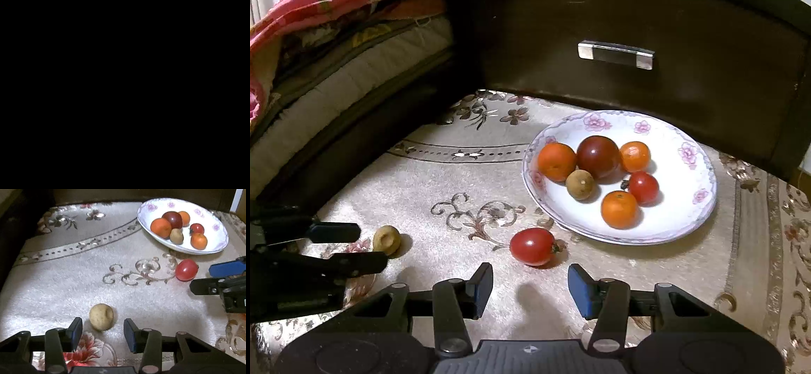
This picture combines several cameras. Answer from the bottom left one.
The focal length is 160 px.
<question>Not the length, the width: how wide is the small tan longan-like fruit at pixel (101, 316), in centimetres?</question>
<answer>About 2.6 cm across.</answer>
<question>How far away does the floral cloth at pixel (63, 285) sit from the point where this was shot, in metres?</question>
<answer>It's about 0.213 m away.</answer>
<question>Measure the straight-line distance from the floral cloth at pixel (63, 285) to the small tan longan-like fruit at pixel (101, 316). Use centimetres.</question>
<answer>Approximately 8.2 cm.</answer>
